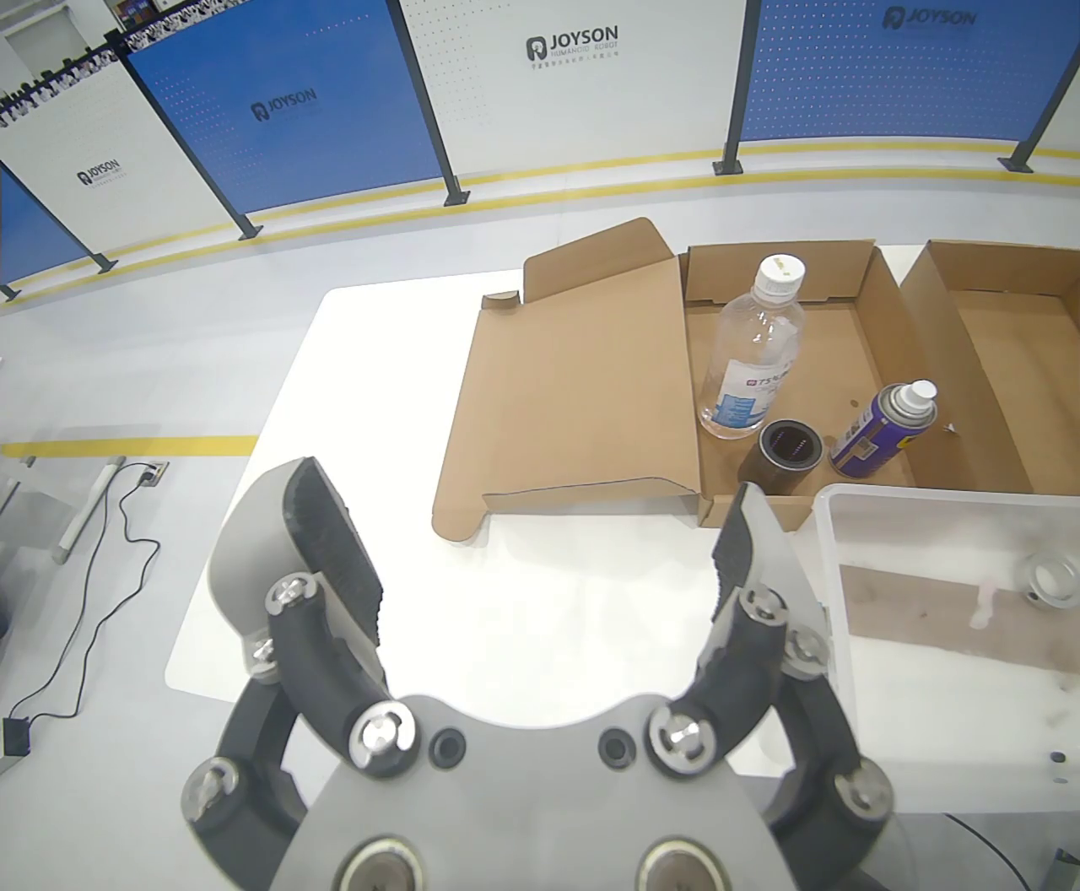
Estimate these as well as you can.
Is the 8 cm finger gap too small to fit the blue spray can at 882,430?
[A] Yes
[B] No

[B] No

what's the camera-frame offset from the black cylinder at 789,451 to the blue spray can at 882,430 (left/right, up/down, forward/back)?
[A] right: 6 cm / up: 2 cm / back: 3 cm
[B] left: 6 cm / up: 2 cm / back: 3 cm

[A] right: 6 cm / up: 2 cm / back: 3 cm

